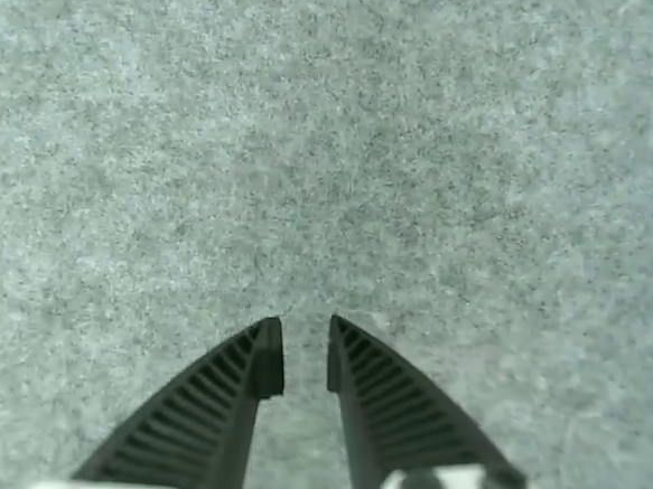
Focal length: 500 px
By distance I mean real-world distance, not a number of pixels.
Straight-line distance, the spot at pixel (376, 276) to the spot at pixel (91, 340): 4.1in.
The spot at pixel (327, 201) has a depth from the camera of 7.4in.
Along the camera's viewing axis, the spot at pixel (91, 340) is 6.9in out.
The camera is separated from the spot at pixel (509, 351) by 7.9in.
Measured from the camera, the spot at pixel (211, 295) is 7.1in away.
